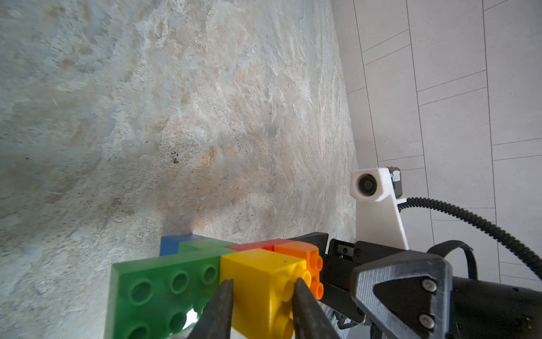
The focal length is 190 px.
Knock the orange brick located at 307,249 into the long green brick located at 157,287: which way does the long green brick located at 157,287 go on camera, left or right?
left

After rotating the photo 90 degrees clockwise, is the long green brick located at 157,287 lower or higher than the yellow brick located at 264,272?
higher

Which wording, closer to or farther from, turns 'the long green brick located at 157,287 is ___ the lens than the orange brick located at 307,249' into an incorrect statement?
farther from

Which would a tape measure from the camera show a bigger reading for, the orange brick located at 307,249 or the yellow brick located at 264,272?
the orange brick

